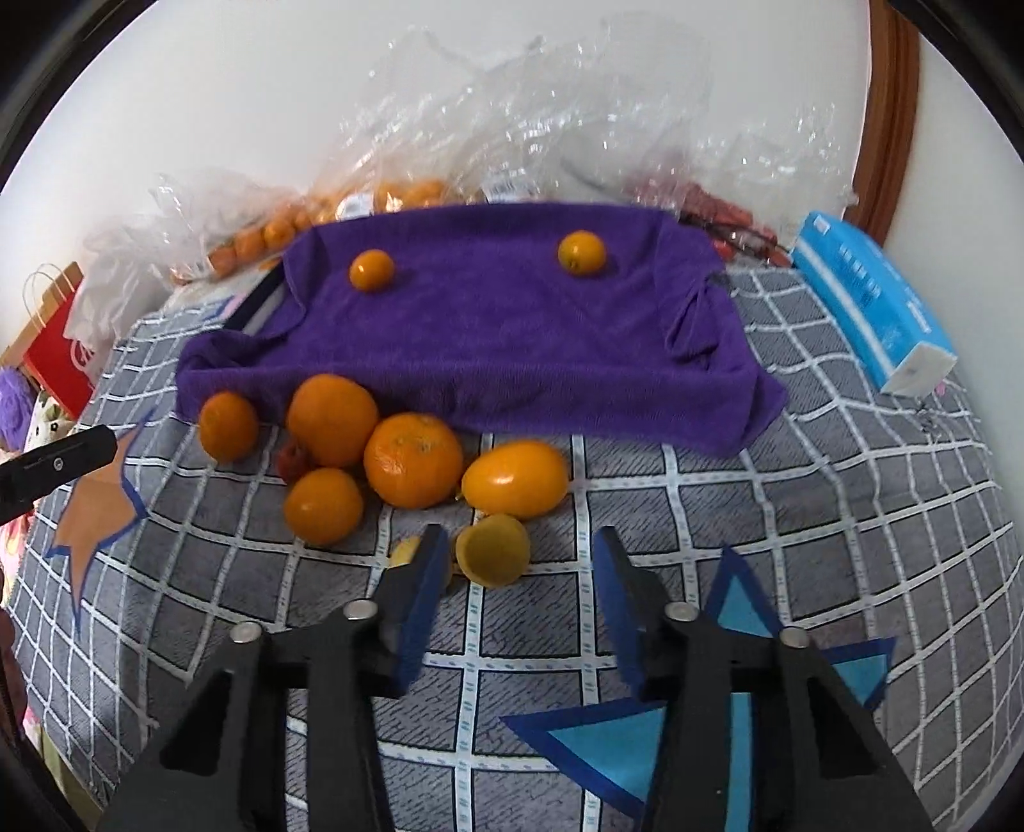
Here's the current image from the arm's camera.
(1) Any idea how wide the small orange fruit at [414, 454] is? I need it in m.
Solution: The span of the small orange fruit at [414, 454] from edge to edge is 0.042 meters.
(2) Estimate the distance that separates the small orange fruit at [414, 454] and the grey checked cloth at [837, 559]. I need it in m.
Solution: A string stretched from the small orange fruit at [414, 454] to the grey checked cloth at [837, 559] would measure 0.191 meters.
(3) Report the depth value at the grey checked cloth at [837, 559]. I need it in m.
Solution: The distance from the camera to the grey checked cloth at [837, 559] is 0.127 meters.
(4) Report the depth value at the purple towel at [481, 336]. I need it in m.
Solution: In this image, the depth of the purple towel at [481, 336] is roughly 0.228 meters.
